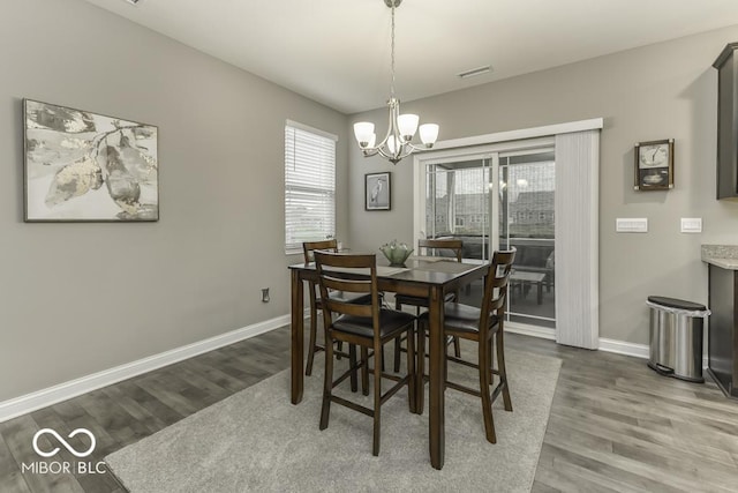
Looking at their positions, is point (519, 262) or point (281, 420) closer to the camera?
point (281, 420)

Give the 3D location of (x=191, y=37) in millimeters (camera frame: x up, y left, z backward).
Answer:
(1790, 1518, -3000)

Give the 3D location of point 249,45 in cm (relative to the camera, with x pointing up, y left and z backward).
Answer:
(179, 106, -312)

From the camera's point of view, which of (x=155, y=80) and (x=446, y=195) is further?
(x=446, y=195)

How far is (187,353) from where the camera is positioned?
3.16 m

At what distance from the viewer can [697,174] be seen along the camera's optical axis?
2914 millimetres

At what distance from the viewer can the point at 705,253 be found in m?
2.89

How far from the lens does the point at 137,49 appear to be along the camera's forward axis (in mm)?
2779

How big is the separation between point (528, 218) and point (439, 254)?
42.6 inches

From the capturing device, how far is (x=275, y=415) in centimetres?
222

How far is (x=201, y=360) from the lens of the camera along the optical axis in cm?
311

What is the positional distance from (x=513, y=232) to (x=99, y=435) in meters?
3.87

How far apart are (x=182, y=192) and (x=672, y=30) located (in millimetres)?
4351

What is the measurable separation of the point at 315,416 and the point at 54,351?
1.88 m

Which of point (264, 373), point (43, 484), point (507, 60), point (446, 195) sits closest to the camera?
point (43, 484)

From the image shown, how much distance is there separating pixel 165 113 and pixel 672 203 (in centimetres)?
442

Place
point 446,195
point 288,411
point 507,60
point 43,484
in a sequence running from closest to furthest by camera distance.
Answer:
point 43,484, point 288,411, point 507,60, point 446,195

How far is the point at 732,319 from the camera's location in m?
2.39

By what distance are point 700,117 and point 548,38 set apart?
1.40 meters

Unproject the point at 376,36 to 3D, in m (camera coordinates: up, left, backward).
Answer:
(1.76, -0.06, -2.94)

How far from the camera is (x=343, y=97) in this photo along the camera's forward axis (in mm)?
4375

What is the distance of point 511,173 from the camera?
3857mm
